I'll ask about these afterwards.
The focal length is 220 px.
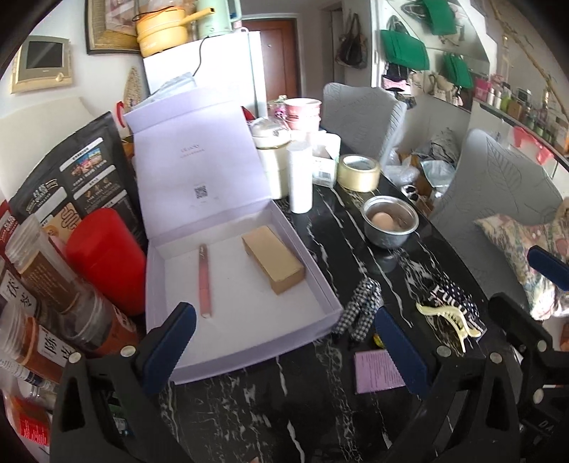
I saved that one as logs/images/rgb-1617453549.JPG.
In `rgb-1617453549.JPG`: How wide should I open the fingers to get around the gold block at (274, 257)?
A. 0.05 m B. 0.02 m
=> A. 0.05 m
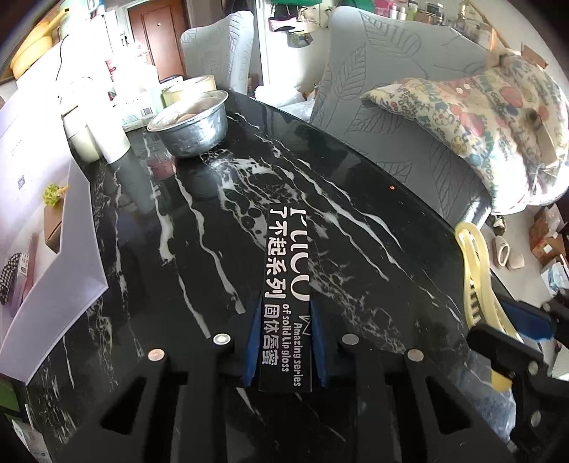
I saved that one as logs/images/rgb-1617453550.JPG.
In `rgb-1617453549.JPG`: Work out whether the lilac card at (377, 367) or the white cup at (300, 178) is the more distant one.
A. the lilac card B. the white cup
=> B. the white cup
